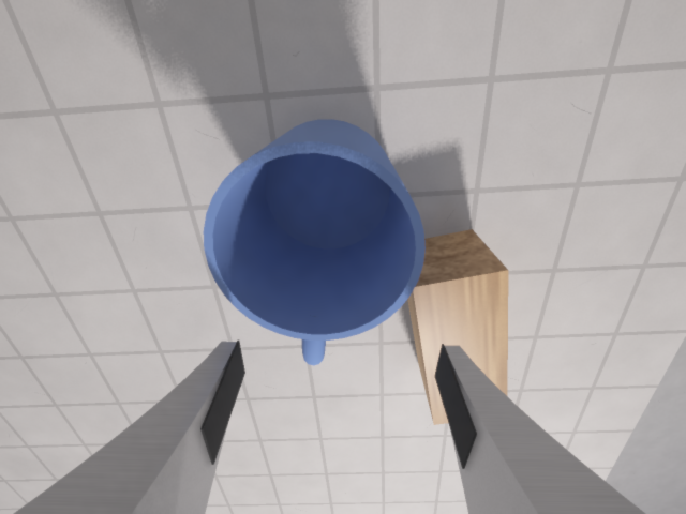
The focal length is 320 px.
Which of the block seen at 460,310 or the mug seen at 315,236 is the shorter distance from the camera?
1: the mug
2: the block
2: the block
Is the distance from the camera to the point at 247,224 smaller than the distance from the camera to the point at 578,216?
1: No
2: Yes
2: Yes
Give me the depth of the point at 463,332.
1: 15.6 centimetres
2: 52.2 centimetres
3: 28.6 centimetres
1: 15.6 centimetres
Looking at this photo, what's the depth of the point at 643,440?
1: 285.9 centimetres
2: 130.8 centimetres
2: 130.8 centimetres
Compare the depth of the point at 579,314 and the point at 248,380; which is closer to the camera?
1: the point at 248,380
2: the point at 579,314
2: the point at 579,314
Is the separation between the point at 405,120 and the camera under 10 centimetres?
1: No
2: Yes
1: No
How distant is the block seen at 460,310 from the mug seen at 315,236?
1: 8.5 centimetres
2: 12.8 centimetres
1: 8.5 centimetres
